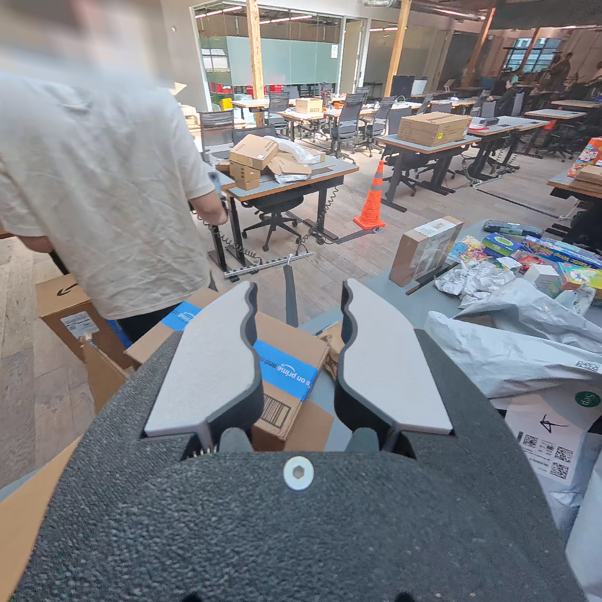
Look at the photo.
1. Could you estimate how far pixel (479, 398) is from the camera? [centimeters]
6.8 cm
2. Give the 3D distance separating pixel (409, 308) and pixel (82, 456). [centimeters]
111.3 cm
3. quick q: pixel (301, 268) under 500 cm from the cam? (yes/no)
yes
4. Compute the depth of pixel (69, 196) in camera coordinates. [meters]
0.577 m
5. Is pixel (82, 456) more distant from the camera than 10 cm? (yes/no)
no
